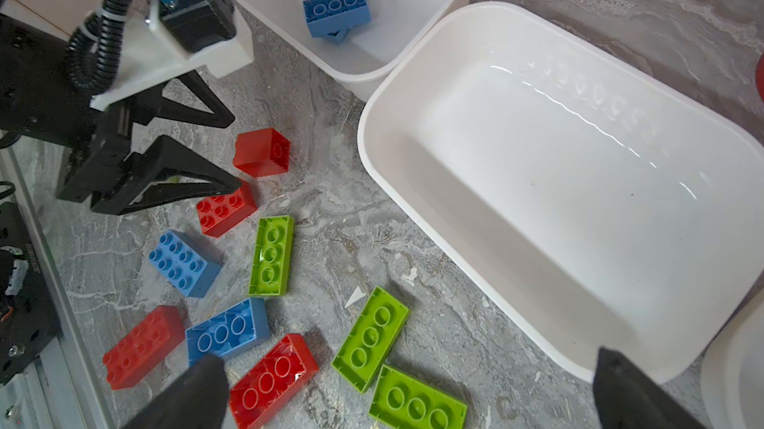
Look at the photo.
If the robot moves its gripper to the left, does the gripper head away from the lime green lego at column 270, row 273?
No
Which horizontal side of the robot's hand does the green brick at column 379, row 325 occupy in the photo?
Left
